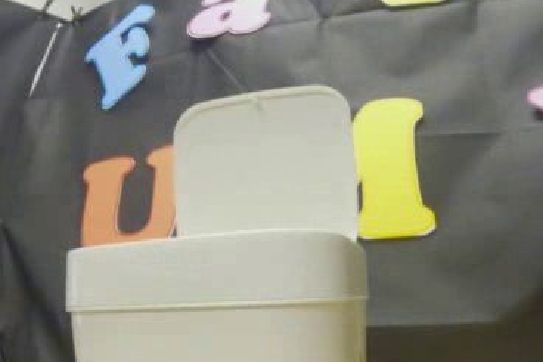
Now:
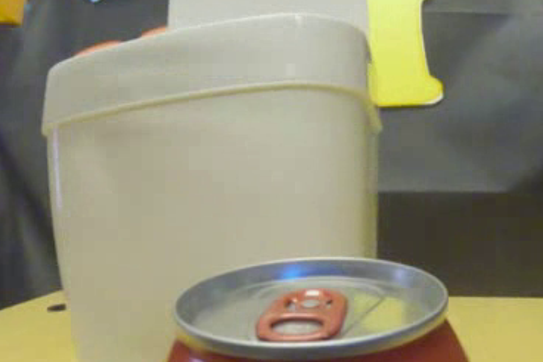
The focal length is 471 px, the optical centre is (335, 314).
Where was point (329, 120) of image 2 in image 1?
[320, 333]
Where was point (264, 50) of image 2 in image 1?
[258, 267]
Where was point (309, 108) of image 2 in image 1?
[301, 324]
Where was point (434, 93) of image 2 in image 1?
[427, 224]
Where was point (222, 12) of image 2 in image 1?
[223, 170]
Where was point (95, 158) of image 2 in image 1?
[116, 350]
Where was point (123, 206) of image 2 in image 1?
out of view
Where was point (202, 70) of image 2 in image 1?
[205, 282]
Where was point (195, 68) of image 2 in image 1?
[199, 279]
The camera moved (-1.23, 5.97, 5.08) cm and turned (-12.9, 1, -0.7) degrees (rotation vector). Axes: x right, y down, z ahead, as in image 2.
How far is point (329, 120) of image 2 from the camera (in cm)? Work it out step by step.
In image 1: (320, 333)
Lens distortion: too large to triangulate
Depth by eye ~ 21.6 cm
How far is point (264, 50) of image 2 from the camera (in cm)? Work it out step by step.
In image 1: (258, 267)
Lens distortion: too large to triangulate
Depth by eye ~ 19.9 cm
